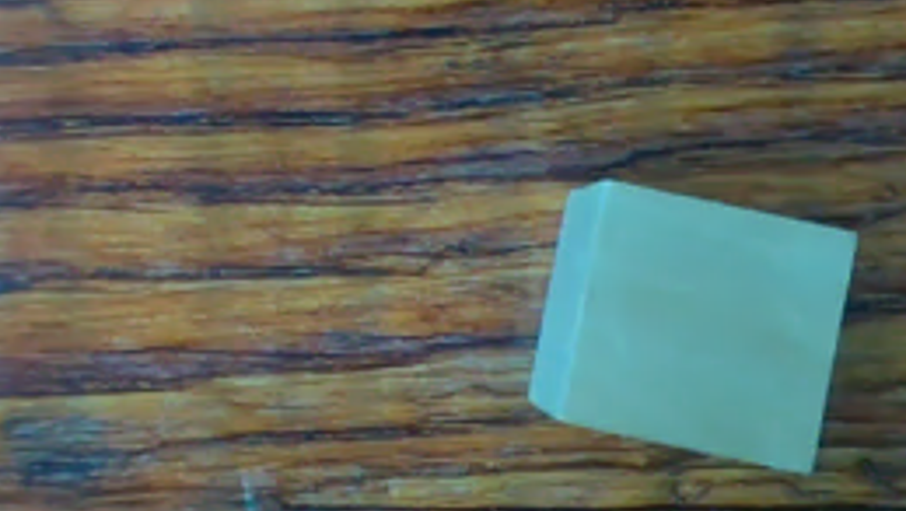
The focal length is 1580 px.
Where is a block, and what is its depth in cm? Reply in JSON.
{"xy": [697, 288], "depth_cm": 37.1}
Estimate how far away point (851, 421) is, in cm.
43.1
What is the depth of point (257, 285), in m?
0.43
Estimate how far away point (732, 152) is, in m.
0.43
